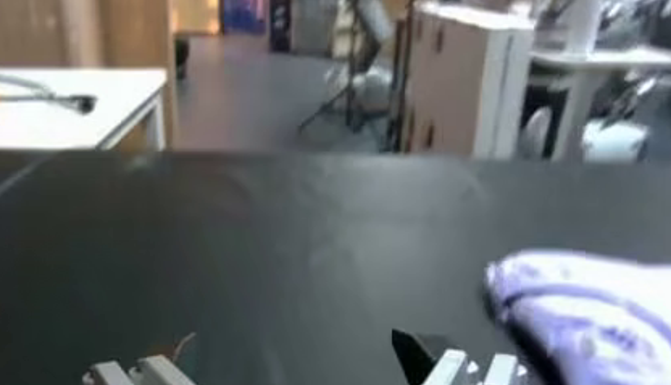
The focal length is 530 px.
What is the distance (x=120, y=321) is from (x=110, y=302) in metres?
0.026

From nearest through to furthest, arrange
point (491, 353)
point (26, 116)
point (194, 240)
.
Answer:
point (491, 353)
point (194, 240)
point (26, 116)

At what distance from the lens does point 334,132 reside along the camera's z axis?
369.1 cm

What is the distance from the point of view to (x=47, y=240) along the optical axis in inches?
17.61

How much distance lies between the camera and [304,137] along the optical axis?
3567 millimetres

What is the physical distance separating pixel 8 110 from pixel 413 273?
766 mm

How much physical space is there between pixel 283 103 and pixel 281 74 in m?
1.169

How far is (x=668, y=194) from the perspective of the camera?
620 millimetres

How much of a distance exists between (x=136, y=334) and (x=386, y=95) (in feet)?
12.286

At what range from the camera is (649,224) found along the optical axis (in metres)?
0.543

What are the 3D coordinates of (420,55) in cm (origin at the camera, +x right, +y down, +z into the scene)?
(28.9, -47.7, 192.1)

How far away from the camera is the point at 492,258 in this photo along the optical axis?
1.521 ft

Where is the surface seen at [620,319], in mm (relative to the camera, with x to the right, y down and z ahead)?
(176, 80, 346)

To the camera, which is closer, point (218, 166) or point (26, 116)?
point (218, 166)

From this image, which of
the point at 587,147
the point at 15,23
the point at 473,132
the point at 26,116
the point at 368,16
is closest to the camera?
the point at 26,116

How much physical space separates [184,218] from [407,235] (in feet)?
0.695

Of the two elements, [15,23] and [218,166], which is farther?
[15,23]

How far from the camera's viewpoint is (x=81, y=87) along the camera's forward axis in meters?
1.025

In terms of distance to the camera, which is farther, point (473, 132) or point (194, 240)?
point (473, 132)

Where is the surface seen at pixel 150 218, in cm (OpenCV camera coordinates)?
(-18.0, 2.5, 49.9)

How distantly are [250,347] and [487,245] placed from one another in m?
0.245

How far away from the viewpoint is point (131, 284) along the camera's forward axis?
392 millimetres

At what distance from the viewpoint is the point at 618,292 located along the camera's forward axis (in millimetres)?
377
